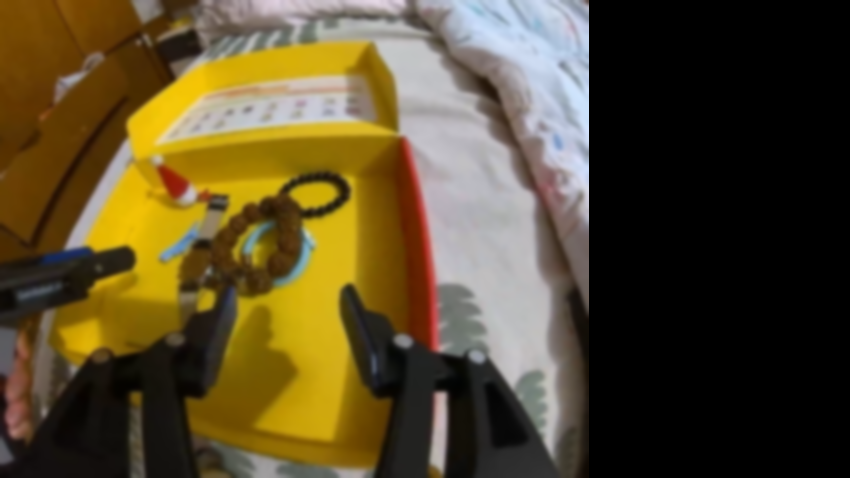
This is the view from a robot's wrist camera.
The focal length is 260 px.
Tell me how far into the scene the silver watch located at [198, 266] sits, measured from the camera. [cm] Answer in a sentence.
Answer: The silver watch located at [198, 266] has a depth from the camera of 22.8 cm.
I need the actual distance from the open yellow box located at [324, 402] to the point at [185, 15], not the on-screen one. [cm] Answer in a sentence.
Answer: The estimated distance from the point at [185, 15] to the open yellow box located at [324, 402] is 195.1 cm.
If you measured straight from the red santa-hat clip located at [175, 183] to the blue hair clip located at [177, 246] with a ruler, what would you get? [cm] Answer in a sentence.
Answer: The red santa-hat clip located at [175, 183] and the blue hair clip located at [177, 246] sit about 7.4 cm from each other.
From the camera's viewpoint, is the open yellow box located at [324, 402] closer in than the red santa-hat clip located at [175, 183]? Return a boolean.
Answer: True
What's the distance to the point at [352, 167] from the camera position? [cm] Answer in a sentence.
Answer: The point at [352, 167] appears at a camera distance of 25.7 cm.
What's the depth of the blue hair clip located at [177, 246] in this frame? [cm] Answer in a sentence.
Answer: The camera's distance to the blue hair clip located at [177, 246] comes out to 24.9 cm.
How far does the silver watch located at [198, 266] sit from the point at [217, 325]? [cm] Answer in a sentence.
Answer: The point at [217, 325] and the silver watch located at [198, 266] are 15.5 cm apart.
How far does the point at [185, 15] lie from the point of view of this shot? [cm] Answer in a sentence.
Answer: The camera is separated from the point at [185, 15] by 111.5 cm.
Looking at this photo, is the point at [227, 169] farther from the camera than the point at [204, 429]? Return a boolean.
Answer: True
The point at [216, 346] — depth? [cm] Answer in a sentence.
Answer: Looking through the camera, the point at [216, 346] is about 8.0 cm away.
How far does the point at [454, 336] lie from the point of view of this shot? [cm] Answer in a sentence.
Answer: The point at [454, 336] lies at roughly 16.5 cm from the camera.
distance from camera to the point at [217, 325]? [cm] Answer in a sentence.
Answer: The estimated depth of the point at [217, 325] from the camera is 8.6 cm.
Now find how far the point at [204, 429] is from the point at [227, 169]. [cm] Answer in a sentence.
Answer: Measured in 3D, the distance from the point at [227, 169] to the point at [204, 429] is 26.2 cm.
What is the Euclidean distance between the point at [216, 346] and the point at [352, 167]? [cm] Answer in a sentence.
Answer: In the real scene, the point at [216, 346] and the point at [352, 167] are separated by 22.5 cm, point to point.
